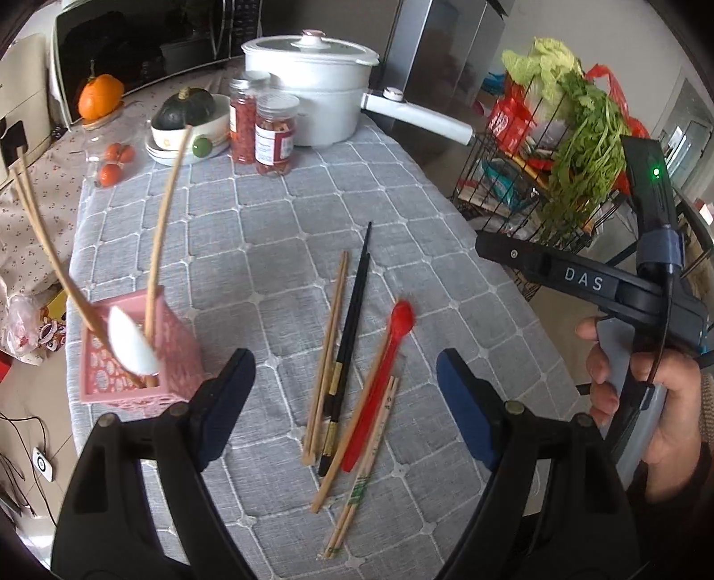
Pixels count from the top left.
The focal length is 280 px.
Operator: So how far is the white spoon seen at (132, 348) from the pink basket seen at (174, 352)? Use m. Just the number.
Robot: 0.078
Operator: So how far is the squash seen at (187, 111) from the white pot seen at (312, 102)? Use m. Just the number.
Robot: 0.198
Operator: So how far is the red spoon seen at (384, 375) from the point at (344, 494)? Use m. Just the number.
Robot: 0.120
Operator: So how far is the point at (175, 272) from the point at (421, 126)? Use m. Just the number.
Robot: 0.444
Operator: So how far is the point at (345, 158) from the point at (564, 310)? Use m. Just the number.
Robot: 1.274
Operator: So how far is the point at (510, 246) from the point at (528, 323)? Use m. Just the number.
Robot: 0.236
